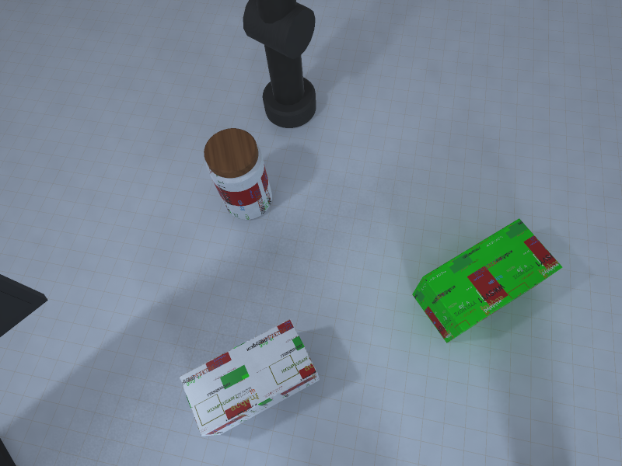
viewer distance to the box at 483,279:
46.6 cm.
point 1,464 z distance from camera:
47.2 cm.
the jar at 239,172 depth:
48.2 cm.
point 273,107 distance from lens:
61.8 cm.
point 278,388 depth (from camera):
42.6 cm.
